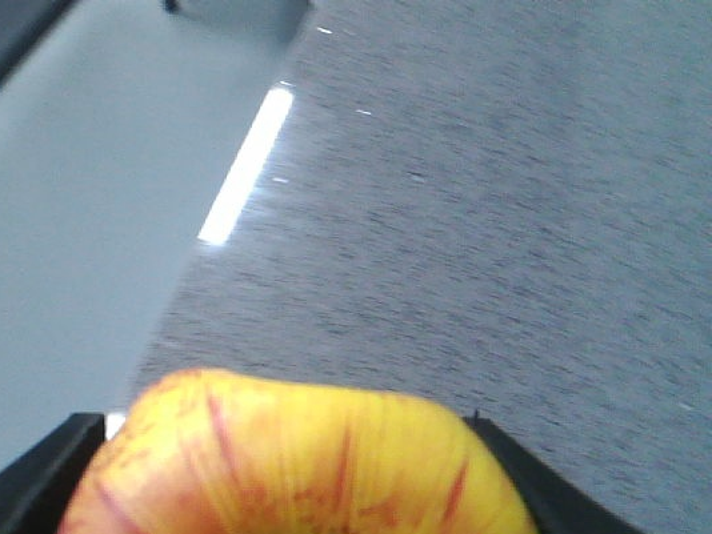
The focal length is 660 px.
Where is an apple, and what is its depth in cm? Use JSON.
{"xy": [251, 509], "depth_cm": 7.8}
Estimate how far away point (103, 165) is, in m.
1.735
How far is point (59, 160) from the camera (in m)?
1.751
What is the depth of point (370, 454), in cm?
8.2
